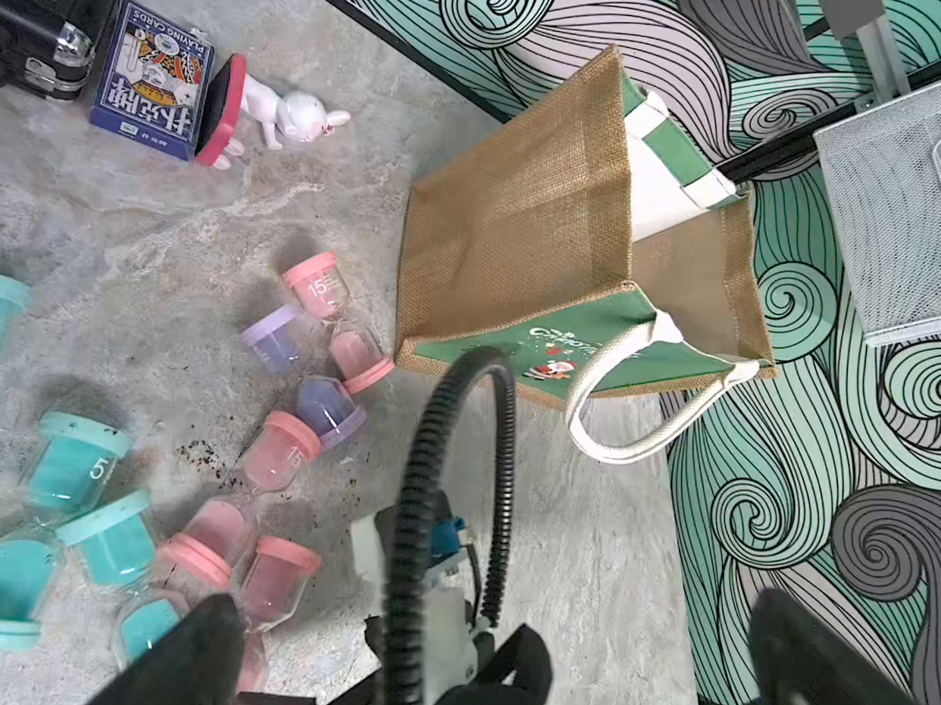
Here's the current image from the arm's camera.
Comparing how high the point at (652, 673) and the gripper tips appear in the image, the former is lower.
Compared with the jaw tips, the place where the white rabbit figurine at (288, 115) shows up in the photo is higher.
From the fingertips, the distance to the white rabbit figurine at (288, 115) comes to 40.2 cm.
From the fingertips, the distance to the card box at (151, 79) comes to 40.4 cm.
